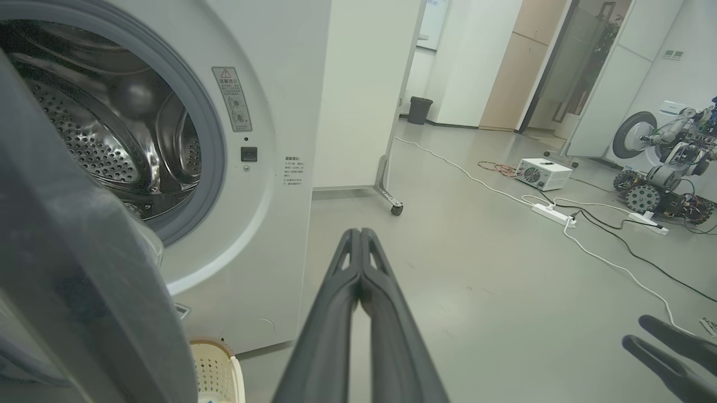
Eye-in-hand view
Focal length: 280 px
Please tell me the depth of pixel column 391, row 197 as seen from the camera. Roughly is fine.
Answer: 1279 mm
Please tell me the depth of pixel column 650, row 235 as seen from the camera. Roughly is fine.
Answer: 1530 mm
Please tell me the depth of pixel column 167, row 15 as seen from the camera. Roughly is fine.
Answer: 274 mm
